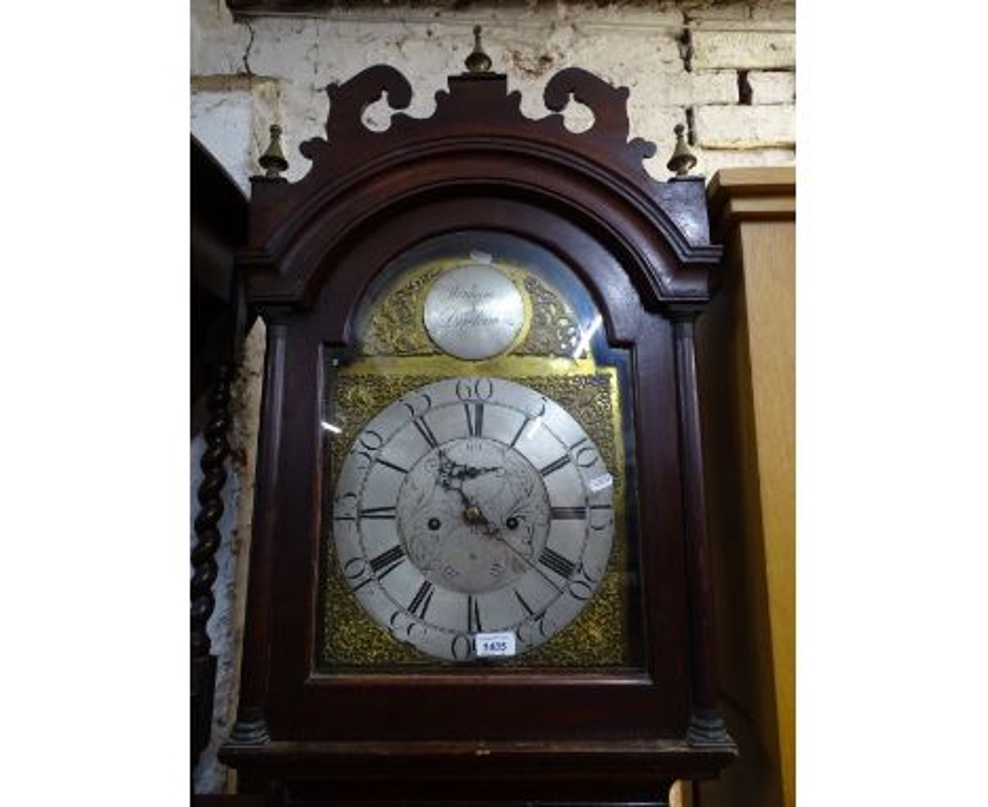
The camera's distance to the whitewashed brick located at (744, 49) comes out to fifty-six inches.
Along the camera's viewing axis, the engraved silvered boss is forty inches out.
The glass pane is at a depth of thirty-nine inches.
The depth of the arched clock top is forty inches.
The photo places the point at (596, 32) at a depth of fifty-six inches.
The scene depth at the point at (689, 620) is thirty-seven inches.
